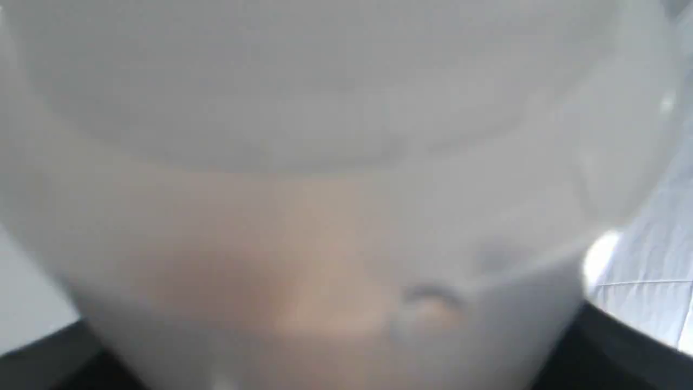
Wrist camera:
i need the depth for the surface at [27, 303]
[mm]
That's 246 millimetres.
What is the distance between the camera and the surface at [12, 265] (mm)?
Maybe 236 millimetres.
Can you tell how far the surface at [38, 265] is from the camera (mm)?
Looks like 245 millimetres.
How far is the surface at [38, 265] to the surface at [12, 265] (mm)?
Roughly 11 millimetres in a straight line.
